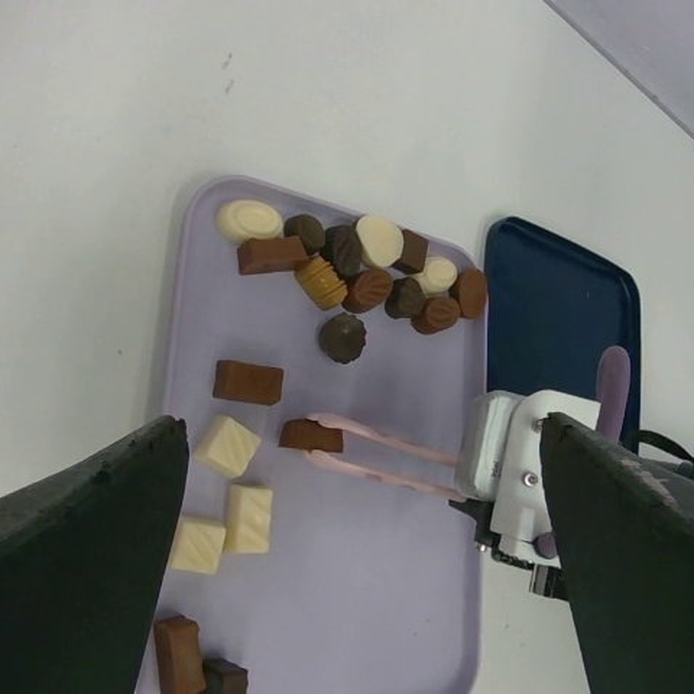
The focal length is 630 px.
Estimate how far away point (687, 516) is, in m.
0.084
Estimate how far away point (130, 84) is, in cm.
33.4
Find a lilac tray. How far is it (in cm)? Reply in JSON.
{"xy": [340, 613], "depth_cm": 36.0}
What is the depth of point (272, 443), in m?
0.351
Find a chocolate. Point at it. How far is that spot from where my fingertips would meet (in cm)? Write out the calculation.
Where the fingertips would meet: at (362, 427), depth ≈ 14.9 cm
Chocolate: at (370, 285), depth ≈ 38.7 cm
Forward = object depth - fingertip depth = 38.7 - 14.9 = 23.8 cm
Right of the fingertips ≈ 0.2 cm
Down from the fingertips ≈ -5.8 cm
Straight-line distance = √(forward² + right² + down²) = √(23.8² + 0.2² + (-5.8)²) = 24.5 cm
